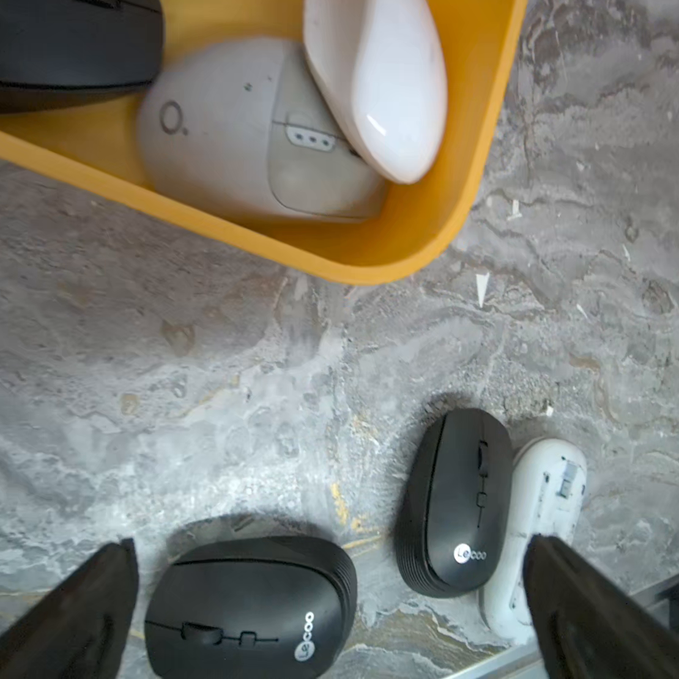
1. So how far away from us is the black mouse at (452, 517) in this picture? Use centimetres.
Around 21.3 centimetres.
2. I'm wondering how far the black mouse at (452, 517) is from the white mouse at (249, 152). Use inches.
Around 7.5 inches.
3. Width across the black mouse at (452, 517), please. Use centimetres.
Around 5.6 centimetres.
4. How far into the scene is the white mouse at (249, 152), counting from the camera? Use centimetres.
Around 15.0 centimetres.
